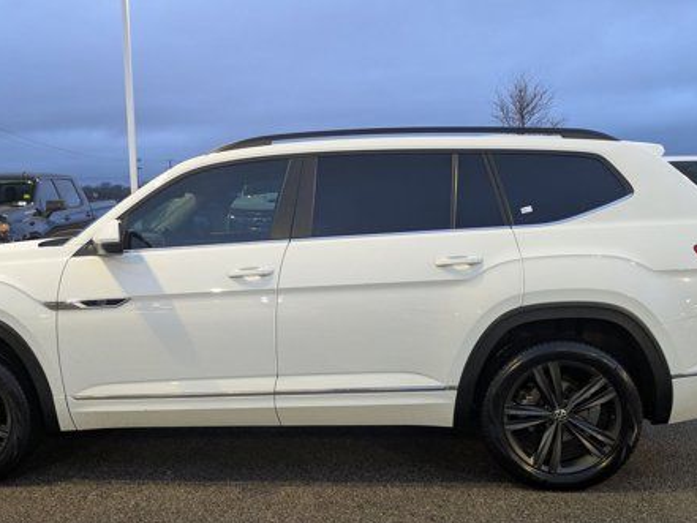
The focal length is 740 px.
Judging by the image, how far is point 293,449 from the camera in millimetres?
4484

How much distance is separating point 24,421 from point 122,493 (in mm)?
653

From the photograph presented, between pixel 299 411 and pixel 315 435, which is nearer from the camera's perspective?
pixel 299 411

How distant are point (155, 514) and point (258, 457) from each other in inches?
34.5

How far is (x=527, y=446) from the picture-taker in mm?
3931

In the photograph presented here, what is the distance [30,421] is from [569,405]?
2.84 metres

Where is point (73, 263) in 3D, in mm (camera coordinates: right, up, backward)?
(-1446, -7, -3816)

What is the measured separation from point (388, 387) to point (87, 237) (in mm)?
1769

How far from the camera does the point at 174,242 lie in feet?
12.8

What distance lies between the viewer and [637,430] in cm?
381

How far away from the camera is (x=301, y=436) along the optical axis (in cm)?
471

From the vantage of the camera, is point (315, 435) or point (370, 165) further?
point (315, 435)

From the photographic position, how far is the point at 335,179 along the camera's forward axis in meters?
3.97

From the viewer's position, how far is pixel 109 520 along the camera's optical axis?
3.52 metres

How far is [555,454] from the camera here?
12.7 feet

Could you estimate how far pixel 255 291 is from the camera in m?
3.72

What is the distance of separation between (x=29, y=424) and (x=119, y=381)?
575 millimetres

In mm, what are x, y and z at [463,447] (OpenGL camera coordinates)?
(705, -1145, -4551)

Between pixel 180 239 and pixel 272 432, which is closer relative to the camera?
pixel 180 239

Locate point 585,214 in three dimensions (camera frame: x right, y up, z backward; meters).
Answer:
(1.21, 0.24, -3.91)

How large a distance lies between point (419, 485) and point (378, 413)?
0.51 meters
